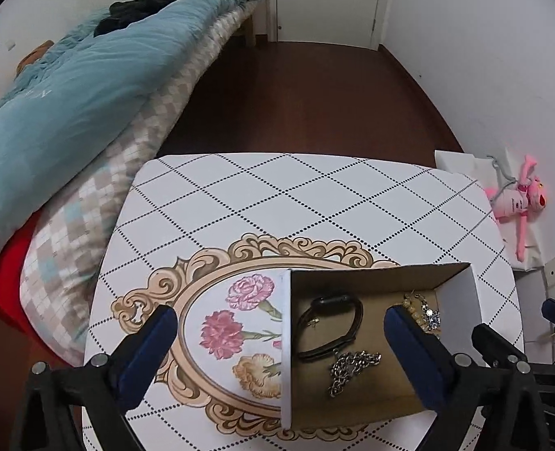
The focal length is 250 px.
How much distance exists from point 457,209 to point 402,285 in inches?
7.06

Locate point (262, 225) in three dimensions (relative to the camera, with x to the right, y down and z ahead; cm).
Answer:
(-1.7, 0.0, 28.6)

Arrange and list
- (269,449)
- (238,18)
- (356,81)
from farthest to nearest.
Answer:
1. (356,81)
2. (238,18)
3. (269,449)

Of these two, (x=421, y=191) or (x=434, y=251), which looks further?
(x=421, y=191)

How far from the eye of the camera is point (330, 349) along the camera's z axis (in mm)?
199

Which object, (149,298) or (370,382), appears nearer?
(370,382)

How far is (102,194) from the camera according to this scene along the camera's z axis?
0.31m

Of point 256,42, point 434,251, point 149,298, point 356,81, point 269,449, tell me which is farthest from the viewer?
point 256,42

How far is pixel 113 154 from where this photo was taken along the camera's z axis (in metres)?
0.34

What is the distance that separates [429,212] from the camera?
294 mm

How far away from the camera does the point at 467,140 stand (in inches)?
33.69

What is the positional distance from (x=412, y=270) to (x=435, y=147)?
116.0cm

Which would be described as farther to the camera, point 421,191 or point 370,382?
point 421,191

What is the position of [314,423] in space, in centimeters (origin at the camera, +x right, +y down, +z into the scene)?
(2.6, 13.7, 13.3)

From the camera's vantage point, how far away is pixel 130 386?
0.06 m

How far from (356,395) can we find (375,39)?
2341mm

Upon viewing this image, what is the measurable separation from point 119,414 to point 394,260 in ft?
0.92

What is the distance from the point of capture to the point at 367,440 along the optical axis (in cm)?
16.4

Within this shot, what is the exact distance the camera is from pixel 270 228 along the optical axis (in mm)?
284

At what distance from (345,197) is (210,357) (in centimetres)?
23.9

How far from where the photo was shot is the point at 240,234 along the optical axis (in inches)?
11.01

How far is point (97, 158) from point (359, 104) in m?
1.24

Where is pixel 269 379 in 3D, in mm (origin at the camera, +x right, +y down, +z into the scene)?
(-8, 143, 202)
